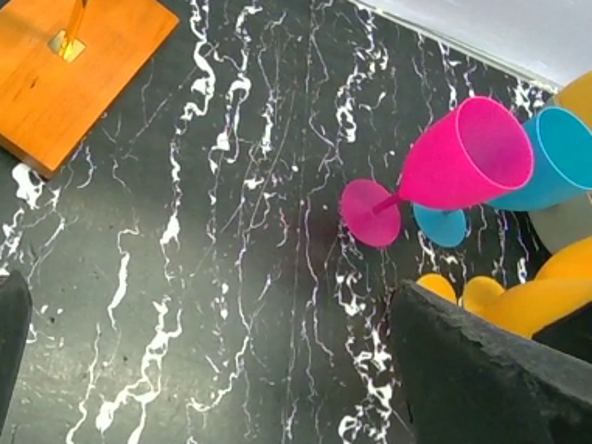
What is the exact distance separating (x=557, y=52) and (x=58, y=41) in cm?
68.5

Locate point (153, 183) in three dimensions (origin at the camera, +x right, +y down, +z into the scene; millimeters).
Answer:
(-126, -33, 524)

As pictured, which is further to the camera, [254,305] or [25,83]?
[254,305]

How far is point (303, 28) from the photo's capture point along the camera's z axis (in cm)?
69.1

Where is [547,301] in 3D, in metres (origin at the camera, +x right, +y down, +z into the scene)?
(0.202, 0.065, 0.522)

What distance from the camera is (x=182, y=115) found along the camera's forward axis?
22.24 inches

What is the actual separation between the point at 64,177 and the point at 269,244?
19.5cm

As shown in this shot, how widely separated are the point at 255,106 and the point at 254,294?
196 millimetres

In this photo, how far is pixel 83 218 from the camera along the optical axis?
0.479 m

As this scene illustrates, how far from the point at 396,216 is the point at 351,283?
0.102m

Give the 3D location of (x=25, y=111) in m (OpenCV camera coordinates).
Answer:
(-0.216, -0.089, 0.463)

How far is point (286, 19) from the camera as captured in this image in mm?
682

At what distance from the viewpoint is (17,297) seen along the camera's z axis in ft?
0.443

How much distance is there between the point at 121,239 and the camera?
0.491 metres

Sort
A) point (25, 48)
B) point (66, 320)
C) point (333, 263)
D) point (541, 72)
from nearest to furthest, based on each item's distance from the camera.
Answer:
point (66, 320)
point (25, 48)
point (333, 263)
point (541, 72)

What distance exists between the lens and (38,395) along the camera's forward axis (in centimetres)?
41.8

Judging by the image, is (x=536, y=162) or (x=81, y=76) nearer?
(x=81, y=76)

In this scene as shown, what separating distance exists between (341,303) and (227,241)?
12.7 centimetres

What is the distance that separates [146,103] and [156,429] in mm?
286

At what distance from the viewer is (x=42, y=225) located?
1.508 feet

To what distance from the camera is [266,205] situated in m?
0.581

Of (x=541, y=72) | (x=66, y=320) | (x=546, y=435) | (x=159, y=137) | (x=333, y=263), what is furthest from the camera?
(x=541, y=72)

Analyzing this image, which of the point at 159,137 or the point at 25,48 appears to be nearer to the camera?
the point at 25,48
